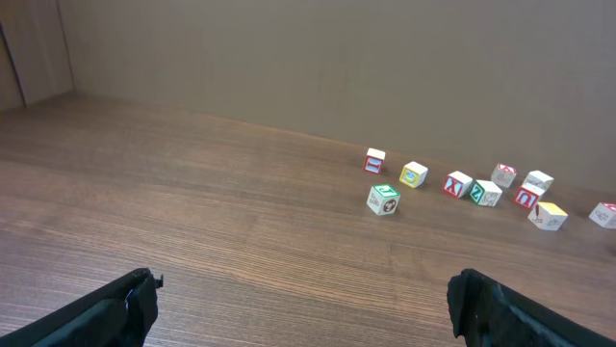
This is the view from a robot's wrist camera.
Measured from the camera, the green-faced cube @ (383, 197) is 41.3 centimeters away.
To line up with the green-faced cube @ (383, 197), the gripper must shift right.
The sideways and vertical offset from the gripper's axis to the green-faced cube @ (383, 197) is 9.9 centimeters to the right and 13.7 centimeters down.
